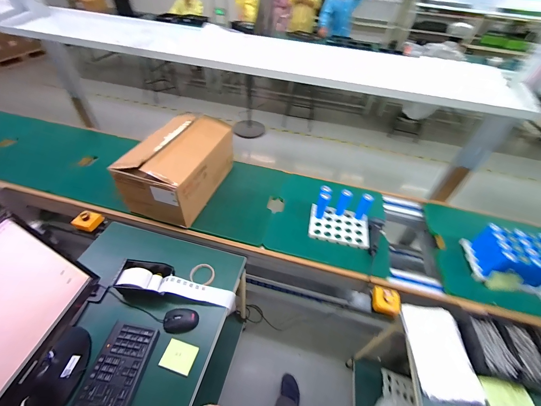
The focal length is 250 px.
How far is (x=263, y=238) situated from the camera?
1.028m

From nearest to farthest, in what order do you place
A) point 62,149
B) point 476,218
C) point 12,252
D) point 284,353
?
point 12,252, point 476,218, point 284,353, point 62,149

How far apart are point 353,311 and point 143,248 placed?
975mm

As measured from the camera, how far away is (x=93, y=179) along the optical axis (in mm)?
1839

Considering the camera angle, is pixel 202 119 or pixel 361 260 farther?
pixel 202 119

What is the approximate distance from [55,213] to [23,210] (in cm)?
15.4

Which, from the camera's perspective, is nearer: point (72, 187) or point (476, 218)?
point (476, 218)

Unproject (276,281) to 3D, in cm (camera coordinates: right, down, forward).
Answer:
(3.2, 40.4, 126.3)

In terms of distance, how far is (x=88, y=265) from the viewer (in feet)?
3.196

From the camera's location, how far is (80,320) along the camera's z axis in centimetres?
79.5

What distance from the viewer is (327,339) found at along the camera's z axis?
1291 mm

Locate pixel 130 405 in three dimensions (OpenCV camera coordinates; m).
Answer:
(-0.367, 0.533, 0.644)

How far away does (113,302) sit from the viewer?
83.7cm

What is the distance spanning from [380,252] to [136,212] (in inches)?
39.99

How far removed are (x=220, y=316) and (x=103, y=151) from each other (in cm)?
153.9

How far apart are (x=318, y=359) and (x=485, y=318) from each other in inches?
31.49

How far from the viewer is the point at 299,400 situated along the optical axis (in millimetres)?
1223

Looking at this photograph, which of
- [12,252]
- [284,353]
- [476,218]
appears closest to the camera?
[12,252]

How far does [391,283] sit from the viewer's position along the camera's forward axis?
90.9 cm

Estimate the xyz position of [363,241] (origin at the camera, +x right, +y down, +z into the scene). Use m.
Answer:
(0.382, 0.160, 1.011)

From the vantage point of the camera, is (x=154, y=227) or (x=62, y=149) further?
(x=62, y=149)

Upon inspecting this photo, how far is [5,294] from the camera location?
0.583 metres

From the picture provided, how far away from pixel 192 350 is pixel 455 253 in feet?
3.658
